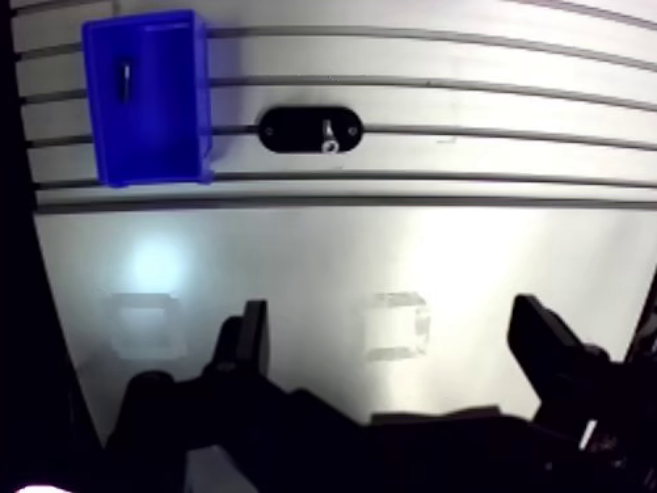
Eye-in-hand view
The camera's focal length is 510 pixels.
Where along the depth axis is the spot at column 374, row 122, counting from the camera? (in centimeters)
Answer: 50.1 cm
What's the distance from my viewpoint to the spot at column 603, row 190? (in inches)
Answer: 21.8 in
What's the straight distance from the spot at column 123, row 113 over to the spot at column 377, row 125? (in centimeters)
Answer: 25.9 cm
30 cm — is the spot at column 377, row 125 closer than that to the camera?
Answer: no
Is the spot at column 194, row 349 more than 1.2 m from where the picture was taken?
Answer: no
